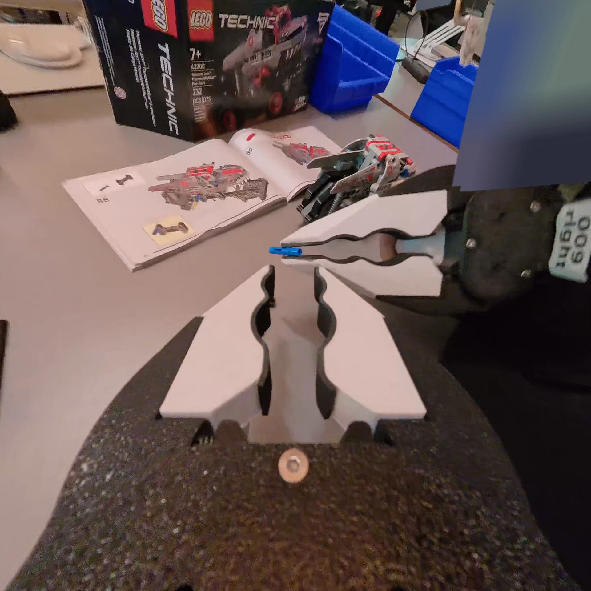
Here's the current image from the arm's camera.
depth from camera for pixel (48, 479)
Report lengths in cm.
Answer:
14.2
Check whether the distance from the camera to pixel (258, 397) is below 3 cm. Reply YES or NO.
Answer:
NO.
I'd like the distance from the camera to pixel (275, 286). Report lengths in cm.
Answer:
25.2
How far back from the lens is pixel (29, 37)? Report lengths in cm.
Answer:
33.7
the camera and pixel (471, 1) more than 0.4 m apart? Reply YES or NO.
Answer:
YES.
